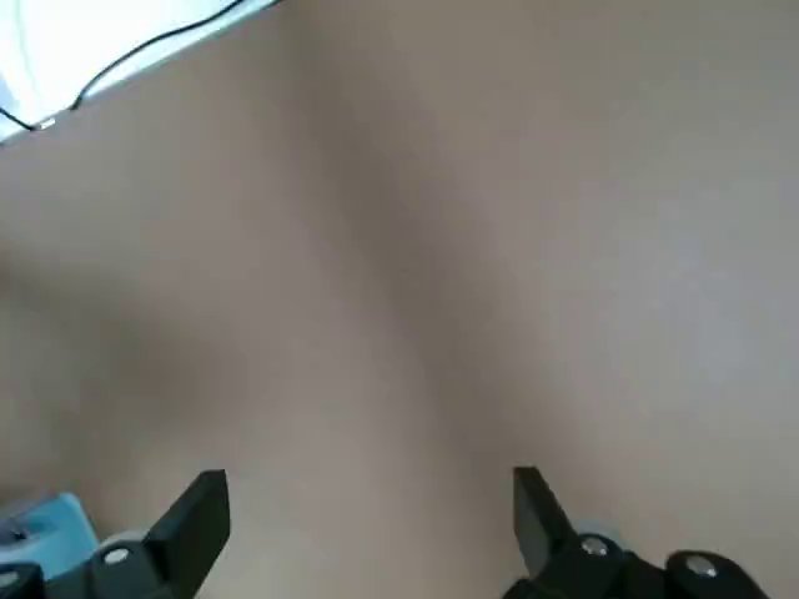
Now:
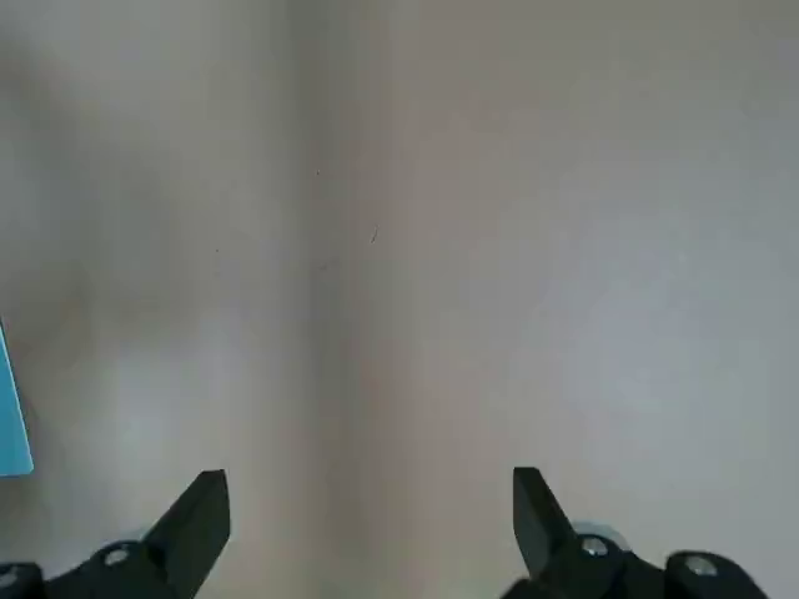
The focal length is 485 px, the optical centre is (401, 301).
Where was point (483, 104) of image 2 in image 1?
[542, 131]
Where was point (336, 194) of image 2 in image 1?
[423, 285]
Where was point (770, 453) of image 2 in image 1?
out of view
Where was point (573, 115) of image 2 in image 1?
[642, 104]
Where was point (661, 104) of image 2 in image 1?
[730, 55]
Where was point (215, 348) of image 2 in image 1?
[351, 509]
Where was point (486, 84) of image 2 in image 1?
[536, 111]
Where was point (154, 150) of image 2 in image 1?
[213, 317]
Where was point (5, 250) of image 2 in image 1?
[88, 486]
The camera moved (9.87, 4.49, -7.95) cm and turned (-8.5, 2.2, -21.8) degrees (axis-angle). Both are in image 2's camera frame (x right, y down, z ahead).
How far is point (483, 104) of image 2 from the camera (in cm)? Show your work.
In image 1: (542, 131)
Lens distortion: small
Without the rotation = (542, 131) rotated by (8.5, -2.2, 21.8) degrees = (599, 116)
Disparity in x = 599 - 483 = 116 px
Pixels from centre = 599 - 401 = 198 px
Depth = (focal length * move right - pixels from centre * move ahead) / disparity = (485 * 9.87 - 198 * (-7.95)) / 116 = (4786.95 - (-1574.1)) / 116 = 6361.05 / 116 = 54.8 cm
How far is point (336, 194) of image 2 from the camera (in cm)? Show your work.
In image 1: (423, 285)
Lens distortion: small
Without the rotation = (423, 285) rotated by (8.5, -2.2, 21.8) degrees = (423, 220)
Disparity in x = 423 - 336 = 87 px
Pixels from centre = 423 - 401 = 22 px
Depth = (focal length * move right - pixels from centre * move ahead) / disparity = (485 * 9.87 - 22 * (-7.95)) / 87 = (4786.95 - (-174.9)) / 87 = 4961.85 / 87 = 57.0 cm
